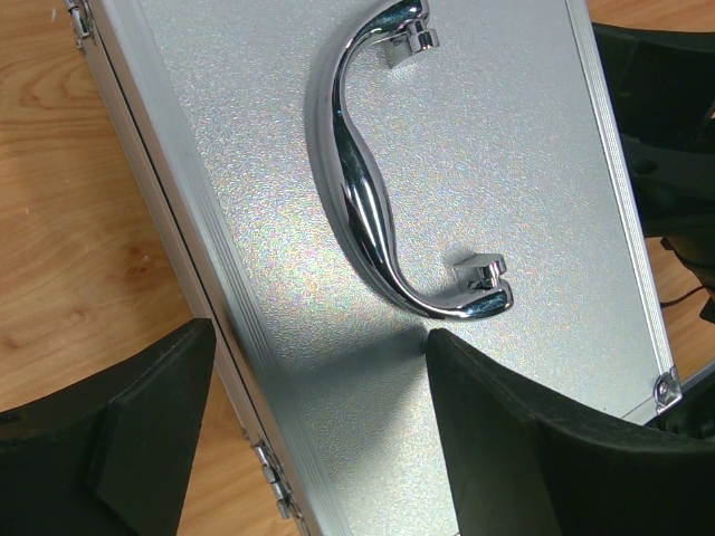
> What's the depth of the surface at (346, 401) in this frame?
About 14 cm.
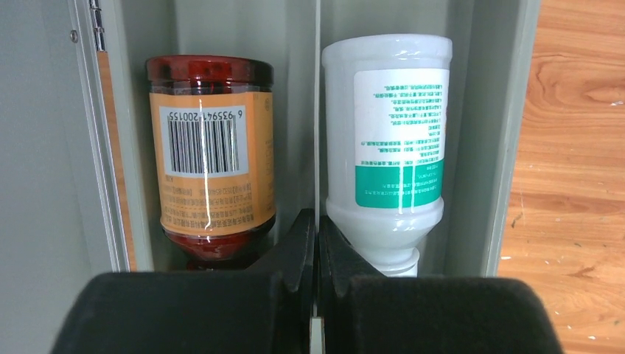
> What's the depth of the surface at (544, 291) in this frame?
About 29 cm.
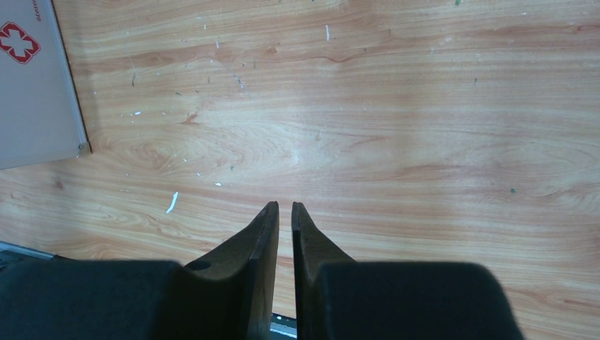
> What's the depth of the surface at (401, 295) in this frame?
About 3 cm.
